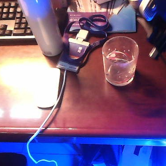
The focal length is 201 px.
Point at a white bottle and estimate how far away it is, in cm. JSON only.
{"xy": [39, 22], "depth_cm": 46.0}
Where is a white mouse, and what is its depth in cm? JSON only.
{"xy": [47, 86], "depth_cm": 49.7}
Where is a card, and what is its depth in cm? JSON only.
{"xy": [77, 47], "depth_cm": 55.7}
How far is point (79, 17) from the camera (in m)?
0.611
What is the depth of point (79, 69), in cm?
52.6
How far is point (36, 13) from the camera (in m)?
0.439
